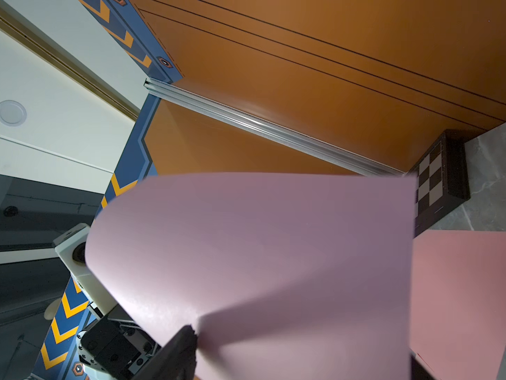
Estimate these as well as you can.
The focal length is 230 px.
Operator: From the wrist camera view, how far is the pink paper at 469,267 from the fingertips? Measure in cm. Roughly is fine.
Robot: about 38cm
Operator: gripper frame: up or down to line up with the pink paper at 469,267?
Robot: down
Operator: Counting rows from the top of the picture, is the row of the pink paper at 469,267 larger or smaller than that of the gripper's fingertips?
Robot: smaller
